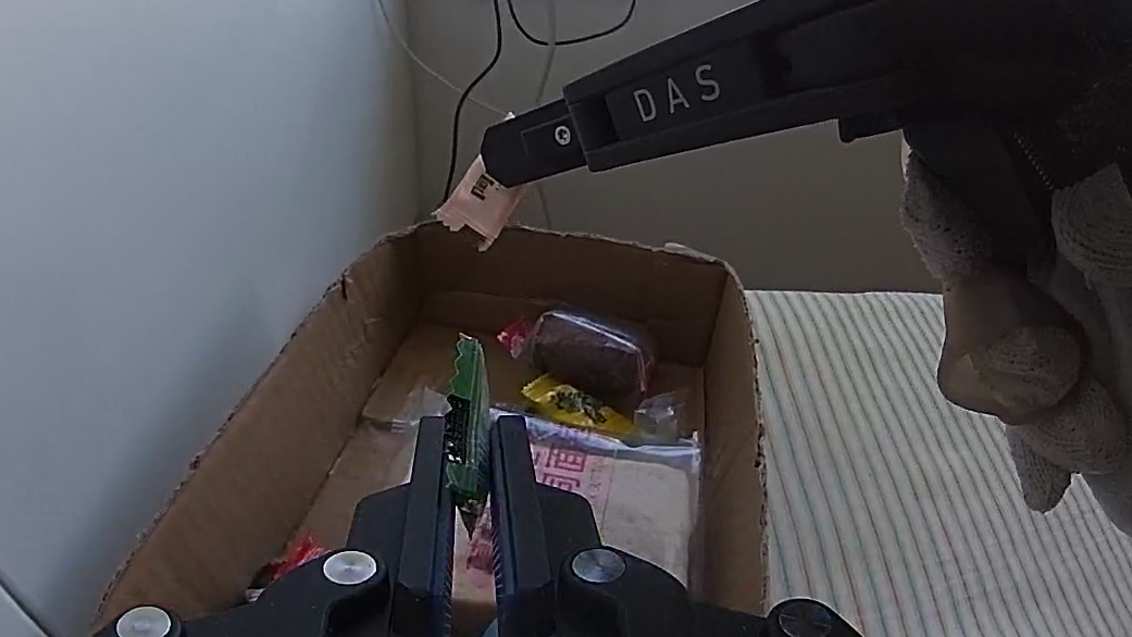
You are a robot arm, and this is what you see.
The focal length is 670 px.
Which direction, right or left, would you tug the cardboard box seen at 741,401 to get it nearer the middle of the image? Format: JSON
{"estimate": "left"}
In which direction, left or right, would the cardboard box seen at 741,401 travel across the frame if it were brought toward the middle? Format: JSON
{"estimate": "left"}
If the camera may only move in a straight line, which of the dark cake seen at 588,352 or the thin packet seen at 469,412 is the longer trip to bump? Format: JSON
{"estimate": "the dark cake"}
